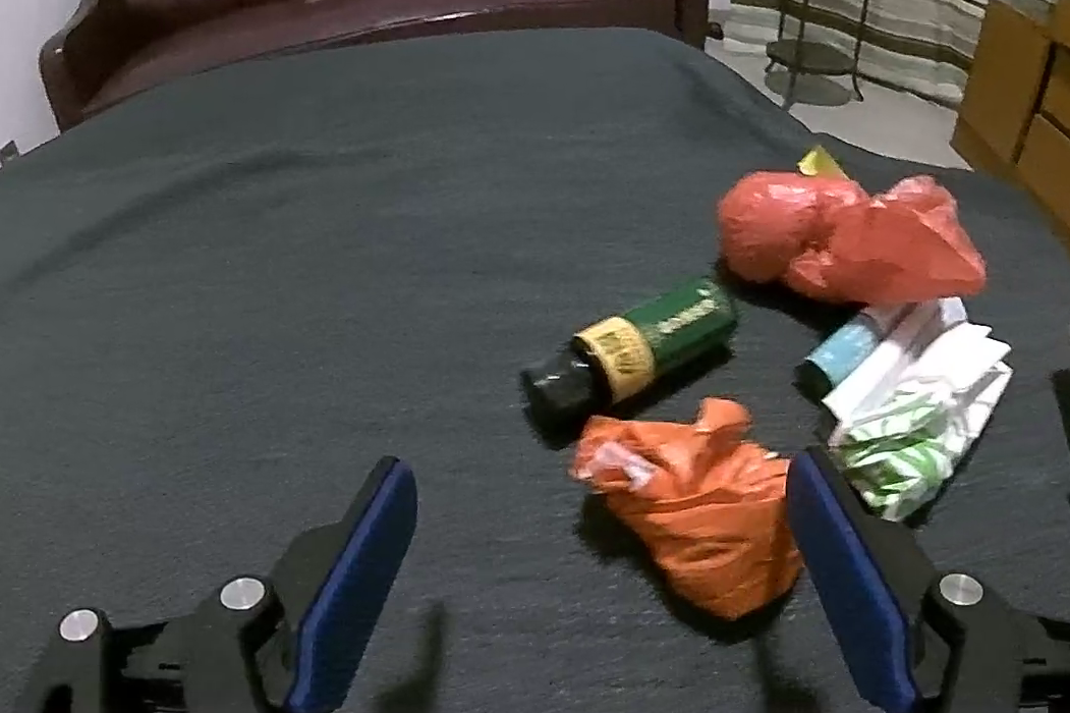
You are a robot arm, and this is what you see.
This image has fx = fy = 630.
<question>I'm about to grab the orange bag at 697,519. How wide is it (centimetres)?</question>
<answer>3.4</answer>
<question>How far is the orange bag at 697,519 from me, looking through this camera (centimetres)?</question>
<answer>12.4</answer>
